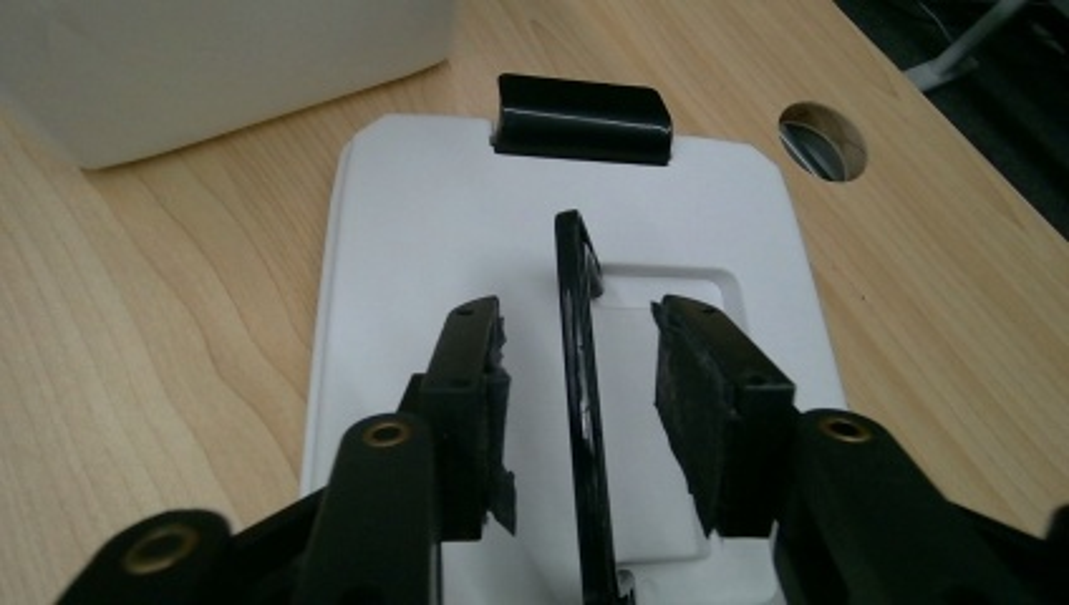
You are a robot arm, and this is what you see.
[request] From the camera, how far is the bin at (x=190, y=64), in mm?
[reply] about 177 millimetres
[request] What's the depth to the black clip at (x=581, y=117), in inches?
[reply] about 8.0 inches
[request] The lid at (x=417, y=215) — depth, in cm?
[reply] about 18.7 centimetres
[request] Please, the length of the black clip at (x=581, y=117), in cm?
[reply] about 6.5 centimetres
